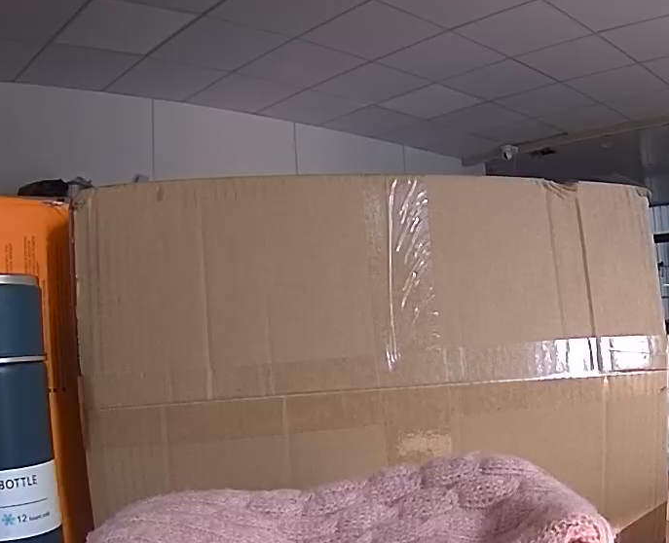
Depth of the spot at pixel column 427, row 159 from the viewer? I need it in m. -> About 5.97 meters.
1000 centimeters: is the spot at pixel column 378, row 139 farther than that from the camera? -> No.
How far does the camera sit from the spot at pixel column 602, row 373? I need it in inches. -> About 19 inches.
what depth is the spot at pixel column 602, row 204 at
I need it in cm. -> About 50 centimeters.
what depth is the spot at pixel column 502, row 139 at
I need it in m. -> About 5.70 meters.
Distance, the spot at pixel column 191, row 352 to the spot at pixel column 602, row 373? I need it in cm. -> About 28 centimeters.
